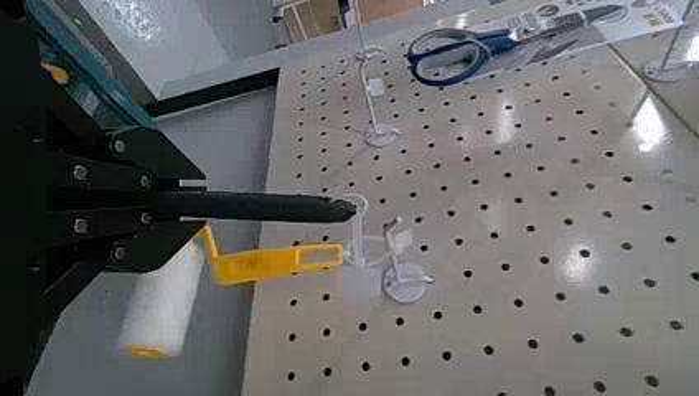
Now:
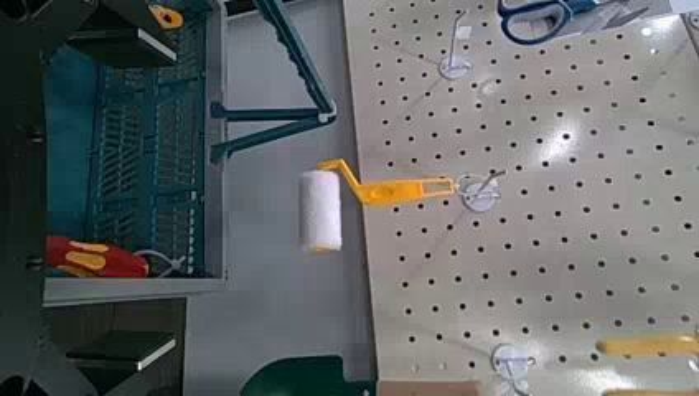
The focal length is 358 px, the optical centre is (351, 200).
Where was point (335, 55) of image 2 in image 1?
[265, 137]
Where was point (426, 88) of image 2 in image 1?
[348, 157]
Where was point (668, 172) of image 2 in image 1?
[669, 240]
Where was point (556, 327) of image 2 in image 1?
out of view
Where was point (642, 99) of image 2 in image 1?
[609, 153]
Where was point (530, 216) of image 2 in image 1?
[477, 309]
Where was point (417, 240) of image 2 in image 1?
[316, 347]
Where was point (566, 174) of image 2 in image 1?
[524, 246]
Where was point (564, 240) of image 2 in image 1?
[532, 344]
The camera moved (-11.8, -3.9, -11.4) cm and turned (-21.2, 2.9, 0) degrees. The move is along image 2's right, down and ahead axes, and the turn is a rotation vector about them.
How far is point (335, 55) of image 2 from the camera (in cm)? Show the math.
Same point in image 1: (265, 137)
Lens distortion: small
With the camera's turn undone = (265, 137) rotated by (21.2, -2.9, 0) degrees = (231, -19)
Parallax in x = 231 - 335 = -104 px
Pixels from centre = 231 - 351 = -120 px
Depth = (focal length * move right - pixels from centre * move ahead) / parallax = (358 * (-11.8) - (-120) * (-11.4)) / (-104) = (-4224.4 - 1368) / (-104) = -5592.4 / (-104) = 53.8 cm
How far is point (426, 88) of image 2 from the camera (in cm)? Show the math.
Same point in image 1: (348, 157)
Lens distortion: small
With the camera's turn undone = (348, 157) rotated by (21.2, -2.9, 0) degrees = (328, 9)
Parallax in x = 328 - 426 = -98 px
Pixels from centre = 328 - 351 = -23 px
Depth = (focal length * move right - pixels from centre * move ahead) / parallax = (358 * (-11.8) - (-23) * (-11.4)) / (-98) = (-4224.4 - 262.2) / (-98) = -4486.6 / (-98) = 45.8 cm
